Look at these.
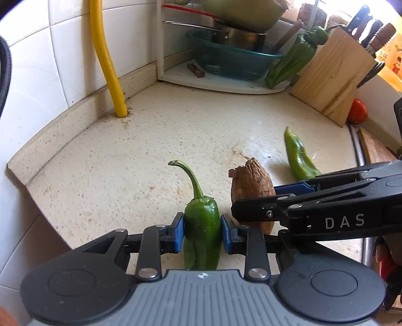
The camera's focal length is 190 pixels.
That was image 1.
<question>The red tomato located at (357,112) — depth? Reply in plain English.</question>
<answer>13.2 in, roughly.</answer>
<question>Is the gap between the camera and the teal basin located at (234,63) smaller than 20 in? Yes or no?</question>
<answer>yes</answer>
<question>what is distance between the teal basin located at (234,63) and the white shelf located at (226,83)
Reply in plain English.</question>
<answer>About 1.8 in.</answer>
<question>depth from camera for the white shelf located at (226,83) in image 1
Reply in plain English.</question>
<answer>I'd say 13.5 in.</answer>
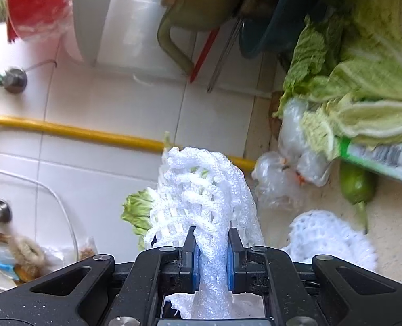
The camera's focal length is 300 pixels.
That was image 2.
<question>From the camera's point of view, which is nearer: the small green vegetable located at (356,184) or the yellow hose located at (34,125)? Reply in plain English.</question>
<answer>The small green vegetable is closer to the camera.</answer>
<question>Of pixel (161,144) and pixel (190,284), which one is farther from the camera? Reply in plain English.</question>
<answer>Pixel (161,144) is further away.</answer>
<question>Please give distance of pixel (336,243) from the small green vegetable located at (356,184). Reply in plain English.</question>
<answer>I get 2.2 in.</answer>
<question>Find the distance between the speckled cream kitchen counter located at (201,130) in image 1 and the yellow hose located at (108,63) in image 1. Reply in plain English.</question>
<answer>approx 6.6 in</answer>
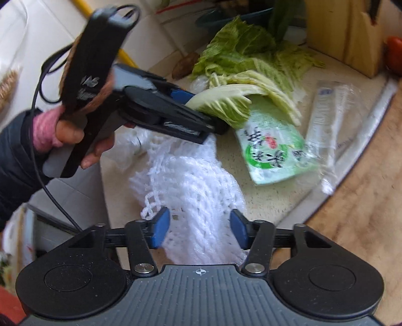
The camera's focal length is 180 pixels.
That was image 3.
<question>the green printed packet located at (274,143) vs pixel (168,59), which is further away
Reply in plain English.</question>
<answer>I'd go with pixel (168,59).</answer>
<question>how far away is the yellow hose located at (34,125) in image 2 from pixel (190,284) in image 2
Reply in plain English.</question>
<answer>My estimate is 20.1 in.</answer>
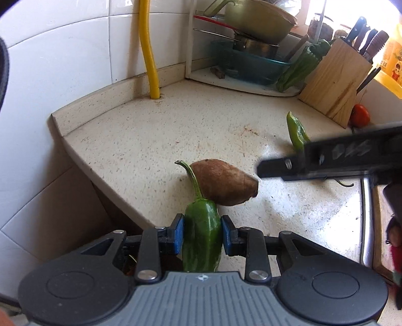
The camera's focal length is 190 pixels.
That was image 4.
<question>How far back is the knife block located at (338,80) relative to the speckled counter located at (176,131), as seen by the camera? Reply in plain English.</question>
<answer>3.0 in more distance.</answer>
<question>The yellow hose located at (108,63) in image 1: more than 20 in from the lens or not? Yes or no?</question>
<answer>no</answer>
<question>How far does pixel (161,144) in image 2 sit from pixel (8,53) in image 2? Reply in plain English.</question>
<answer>Straight line: 13.9 in.</answer>
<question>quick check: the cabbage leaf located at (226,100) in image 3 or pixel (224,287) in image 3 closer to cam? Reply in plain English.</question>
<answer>Pixel (224,287) in image 3, I think.</answer>
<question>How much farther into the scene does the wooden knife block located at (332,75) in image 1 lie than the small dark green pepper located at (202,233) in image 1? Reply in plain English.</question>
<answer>Approximately 6.7 in.</answer>
